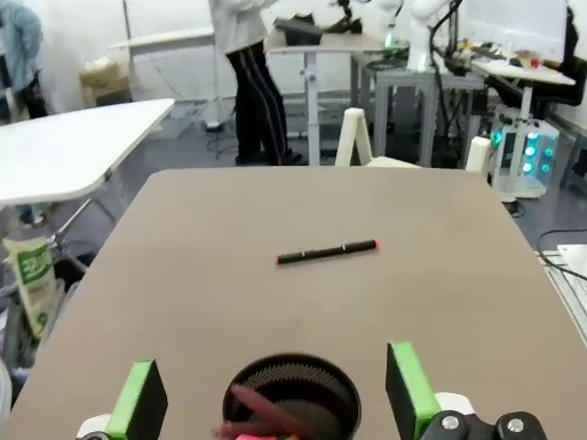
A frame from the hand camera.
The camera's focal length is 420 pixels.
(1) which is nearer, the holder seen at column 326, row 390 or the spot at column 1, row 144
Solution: the holder seen at column 326, row 390
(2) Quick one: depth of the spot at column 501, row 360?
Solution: about 36.5 cm
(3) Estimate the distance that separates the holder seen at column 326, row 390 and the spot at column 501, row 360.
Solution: about 21.7 cm
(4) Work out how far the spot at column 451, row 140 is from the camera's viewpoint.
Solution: about 247.3 cm
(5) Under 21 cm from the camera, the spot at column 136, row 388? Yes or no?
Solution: yes
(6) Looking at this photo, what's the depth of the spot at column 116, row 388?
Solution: about 34.4 cm
